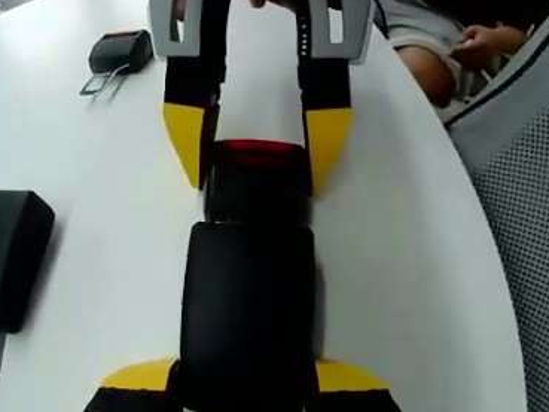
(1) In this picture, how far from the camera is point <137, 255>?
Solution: 14.3 centimeters
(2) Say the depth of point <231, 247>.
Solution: 11.5 centimeters
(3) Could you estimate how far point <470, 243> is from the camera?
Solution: 16.2 centimeters
